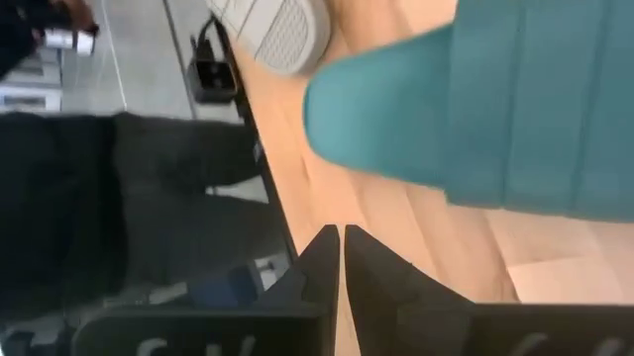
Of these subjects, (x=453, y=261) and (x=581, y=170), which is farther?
(x=453, y=261)

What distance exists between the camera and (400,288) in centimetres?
6.4

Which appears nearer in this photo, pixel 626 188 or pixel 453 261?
pixel 626 188

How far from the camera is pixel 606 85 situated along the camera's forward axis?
0.361 feet

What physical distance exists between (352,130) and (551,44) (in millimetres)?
119

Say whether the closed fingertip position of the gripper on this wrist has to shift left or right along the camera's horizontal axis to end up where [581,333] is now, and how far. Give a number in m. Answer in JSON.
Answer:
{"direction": "right", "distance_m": 0.020}

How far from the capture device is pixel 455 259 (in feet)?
0.702

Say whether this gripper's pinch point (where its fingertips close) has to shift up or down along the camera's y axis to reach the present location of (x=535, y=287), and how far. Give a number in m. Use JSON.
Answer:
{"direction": "down", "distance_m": 0.042}

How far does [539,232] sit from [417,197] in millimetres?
75

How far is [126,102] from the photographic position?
3431 mm

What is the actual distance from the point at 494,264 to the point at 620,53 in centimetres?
13.0

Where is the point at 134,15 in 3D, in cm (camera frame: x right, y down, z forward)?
(-179.2, -164.6, 317.1)

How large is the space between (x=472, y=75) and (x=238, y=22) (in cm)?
22.5

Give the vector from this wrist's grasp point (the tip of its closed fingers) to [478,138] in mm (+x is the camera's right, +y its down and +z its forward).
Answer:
(60, -36, 28)

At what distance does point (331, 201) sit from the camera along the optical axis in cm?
29.4

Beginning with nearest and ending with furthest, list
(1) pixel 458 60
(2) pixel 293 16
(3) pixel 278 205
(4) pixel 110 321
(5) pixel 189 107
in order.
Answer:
(4) pixel 110 321 → (1) pixel 458 60 → (2) pixel 293 16 → (3) pixel 278 205 → (5) pixel 189 107

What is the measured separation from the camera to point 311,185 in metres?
0.310

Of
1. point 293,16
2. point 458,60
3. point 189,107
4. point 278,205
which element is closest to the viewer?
point 458,60

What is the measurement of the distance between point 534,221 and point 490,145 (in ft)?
0.240

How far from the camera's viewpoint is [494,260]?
0.195 metres

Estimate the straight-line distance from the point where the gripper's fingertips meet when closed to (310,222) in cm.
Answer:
21.1

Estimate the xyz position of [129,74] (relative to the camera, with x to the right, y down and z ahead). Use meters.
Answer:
(-2.001, -1.145, 3.453)

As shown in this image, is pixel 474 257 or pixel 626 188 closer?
pixel 626 188

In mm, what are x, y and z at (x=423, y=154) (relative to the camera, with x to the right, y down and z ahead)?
(61, -14, 179)

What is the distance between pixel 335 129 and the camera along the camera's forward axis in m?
0.230

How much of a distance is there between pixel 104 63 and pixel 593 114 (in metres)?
4.657

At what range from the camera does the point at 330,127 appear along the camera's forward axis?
23.3 cm
